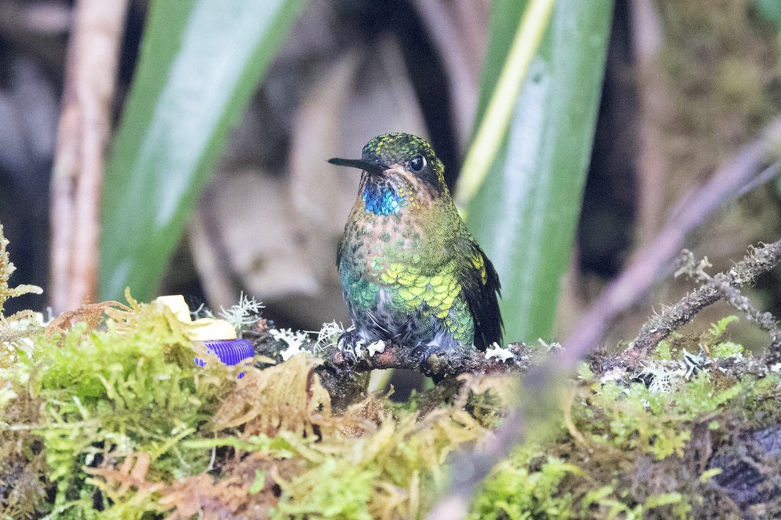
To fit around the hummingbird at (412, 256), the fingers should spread 4.6 cm.
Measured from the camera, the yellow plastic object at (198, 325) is 30.2 cm away.
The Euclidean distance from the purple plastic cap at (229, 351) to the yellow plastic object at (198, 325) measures 1.8 cm.
